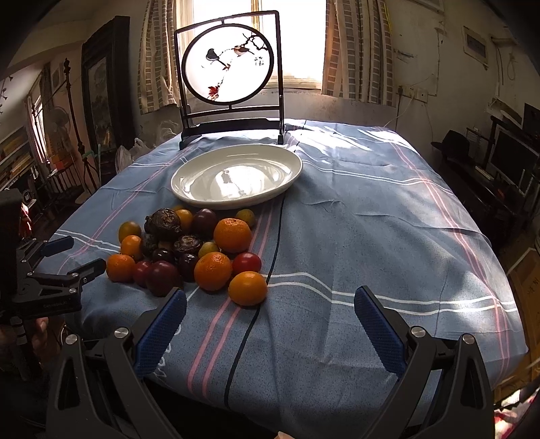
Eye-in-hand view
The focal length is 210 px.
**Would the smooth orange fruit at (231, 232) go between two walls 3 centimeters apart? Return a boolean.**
false

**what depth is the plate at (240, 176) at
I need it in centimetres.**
41.0

